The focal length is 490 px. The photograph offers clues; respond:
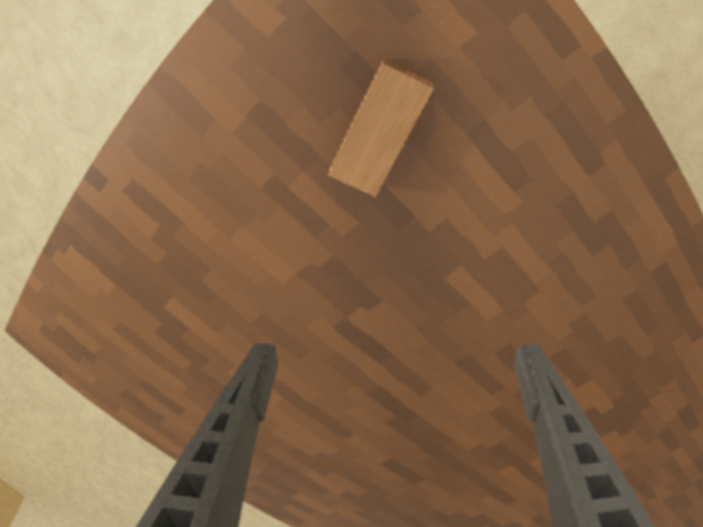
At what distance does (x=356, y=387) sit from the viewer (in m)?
0.526

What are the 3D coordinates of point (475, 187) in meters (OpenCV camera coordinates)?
(0.103, -0.063, 0.399)

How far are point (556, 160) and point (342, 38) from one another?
19.8 cm

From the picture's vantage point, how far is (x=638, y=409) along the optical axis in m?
0.520

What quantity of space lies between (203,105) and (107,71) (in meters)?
0.857

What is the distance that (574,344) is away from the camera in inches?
18.66

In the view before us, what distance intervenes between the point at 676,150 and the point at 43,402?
91.04 inches

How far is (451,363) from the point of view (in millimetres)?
498

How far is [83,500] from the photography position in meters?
2.087

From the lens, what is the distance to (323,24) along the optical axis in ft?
1.123

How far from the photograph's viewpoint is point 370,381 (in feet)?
1.708

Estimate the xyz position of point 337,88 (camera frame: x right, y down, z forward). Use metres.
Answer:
(-0.012, -0.136, 0.367)

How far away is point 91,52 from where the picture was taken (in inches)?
39.34

